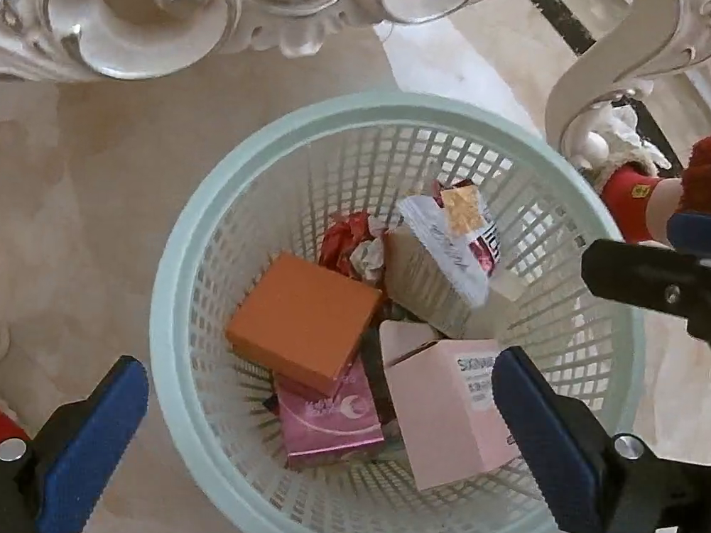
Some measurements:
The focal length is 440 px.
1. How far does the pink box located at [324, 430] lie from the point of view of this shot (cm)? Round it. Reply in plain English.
I'd say 23 centimeters.
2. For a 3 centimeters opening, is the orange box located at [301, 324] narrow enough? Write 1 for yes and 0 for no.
0
